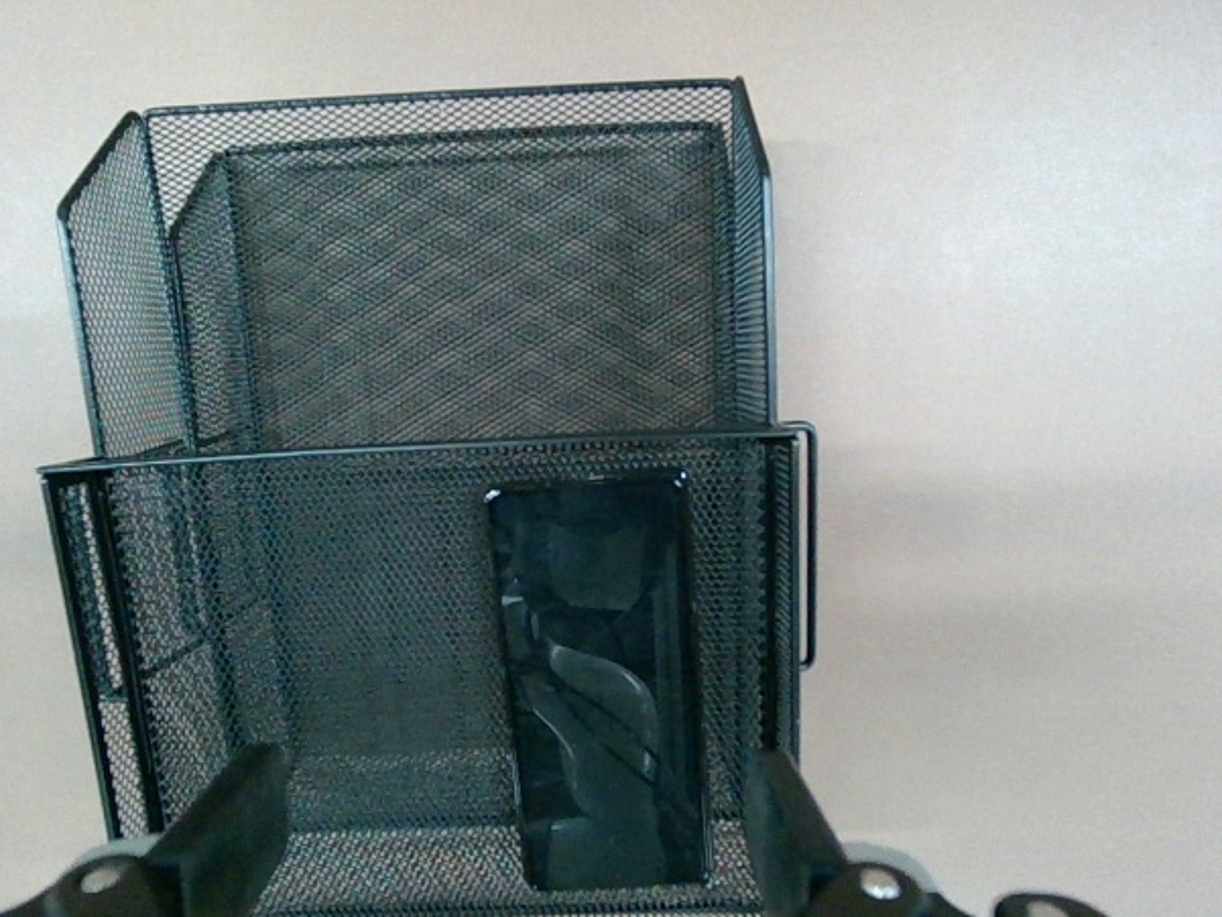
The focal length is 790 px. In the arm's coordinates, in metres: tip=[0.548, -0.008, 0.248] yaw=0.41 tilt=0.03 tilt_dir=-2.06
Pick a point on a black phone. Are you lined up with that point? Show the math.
Black phone: at (592, 552)
Going straight down, the gripper lands at: (550, 610)
Gap right in the image ~ 0.015 m
Gap up in the image ~ 0.021 m
Image right, in the arm's axes = (cos(yaw), sin(yaw)) = (cos(0.41), sin(0.41)) = (0.917, 0.399)
Image up, in the arm's axes = (-sin(yaw), cos(yaw)) = (-0.399, 0.917)
Move = gap right * image right + gap up * image up = 0.015 * (0.917, 0.399) + 0.021 * (-0.399, 0.917) = (0.005, 0.025) m
Target = tip + move = (0.548, -0.008) + (0.005, 0.025) = (0.553, 0.017) m
Length of the move = sqrt(0.005**2 + 0.025**2) = 0.025 m
Lined up (within 0.02 m)? 0.025 >= 0.02, so no
